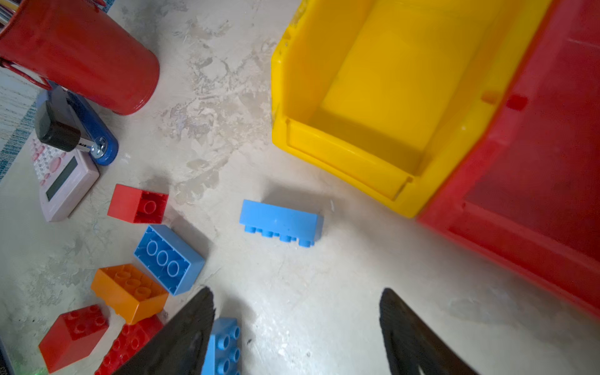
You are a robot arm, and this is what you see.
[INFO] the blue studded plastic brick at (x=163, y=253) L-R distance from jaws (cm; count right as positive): -13.1
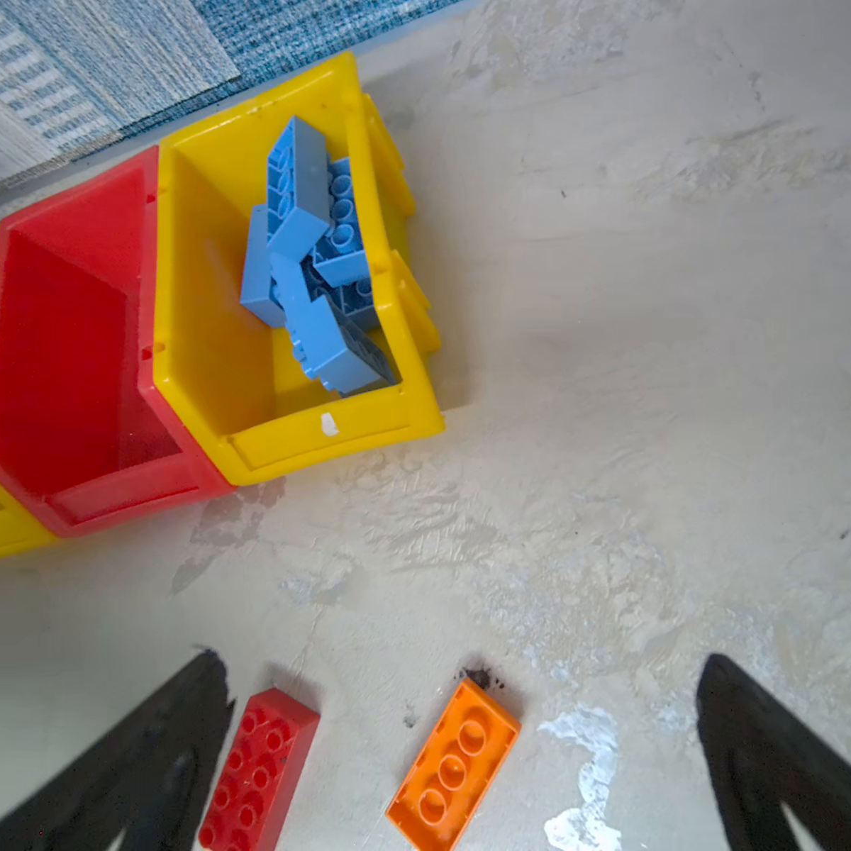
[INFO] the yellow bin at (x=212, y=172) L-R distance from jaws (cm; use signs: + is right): -14.8
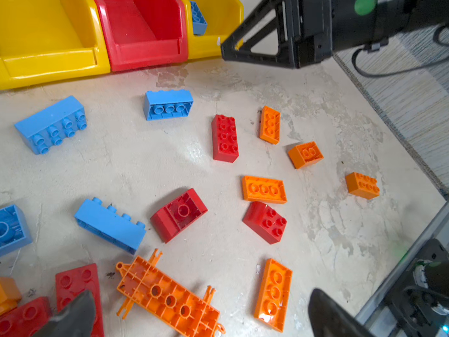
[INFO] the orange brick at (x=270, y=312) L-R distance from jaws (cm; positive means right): +7.5
